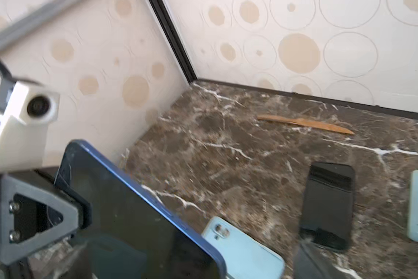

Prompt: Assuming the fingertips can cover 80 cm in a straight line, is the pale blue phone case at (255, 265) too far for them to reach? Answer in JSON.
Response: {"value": false}

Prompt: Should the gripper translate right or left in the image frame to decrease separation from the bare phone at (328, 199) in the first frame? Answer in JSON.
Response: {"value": "right"}

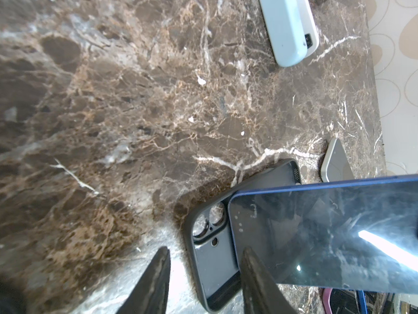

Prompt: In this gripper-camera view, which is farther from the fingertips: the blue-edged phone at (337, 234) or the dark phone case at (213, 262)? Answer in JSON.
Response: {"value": "blue-edged phone"}

